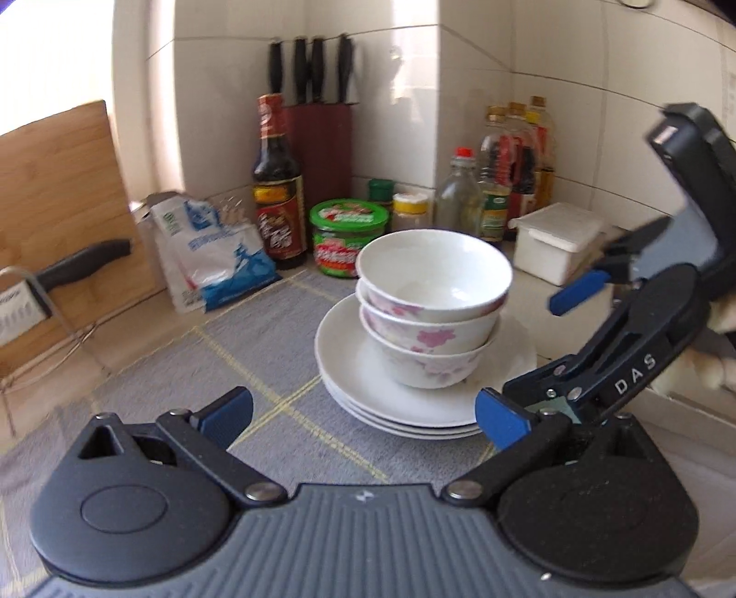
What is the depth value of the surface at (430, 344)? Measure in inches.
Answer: approximately 8 in
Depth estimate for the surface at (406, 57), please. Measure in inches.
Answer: approximately 15 in
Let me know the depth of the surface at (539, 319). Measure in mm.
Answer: approximately 374 mm
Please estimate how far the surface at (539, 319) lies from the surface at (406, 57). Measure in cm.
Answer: approximately 40 cm
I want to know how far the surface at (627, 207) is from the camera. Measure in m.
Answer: approximately 0.61 m
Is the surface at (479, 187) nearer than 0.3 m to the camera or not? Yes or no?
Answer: no
